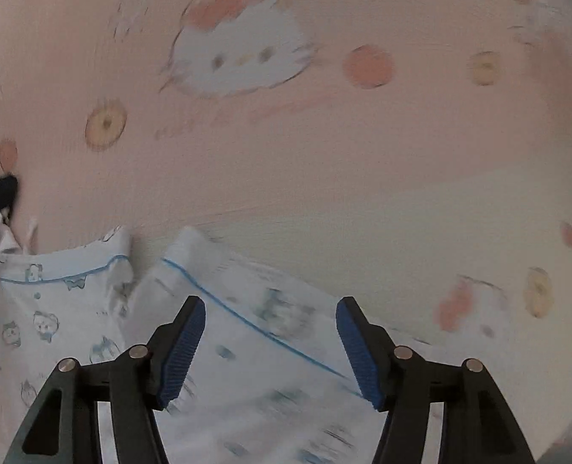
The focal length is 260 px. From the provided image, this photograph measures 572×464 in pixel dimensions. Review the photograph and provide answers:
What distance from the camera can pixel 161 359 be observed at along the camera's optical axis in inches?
2.73

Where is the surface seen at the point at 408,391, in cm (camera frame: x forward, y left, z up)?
(5.7, -3.5, -4.4)

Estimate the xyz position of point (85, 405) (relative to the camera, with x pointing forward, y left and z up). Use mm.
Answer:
(49, 61, -54)

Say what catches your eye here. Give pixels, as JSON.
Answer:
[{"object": "pink cat-print sheet", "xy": [312, 162]}]

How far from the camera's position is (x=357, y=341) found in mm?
90

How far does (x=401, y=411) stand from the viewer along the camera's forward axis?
0.051m

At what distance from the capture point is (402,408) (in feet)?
0.169

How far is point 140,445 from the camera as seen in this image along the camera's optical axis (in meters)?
0.037

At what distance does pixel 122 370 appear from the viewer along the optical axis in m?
0.061

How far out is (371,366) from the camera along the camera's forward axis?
0.245 ft

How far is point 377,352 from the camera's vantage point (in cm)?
7.8
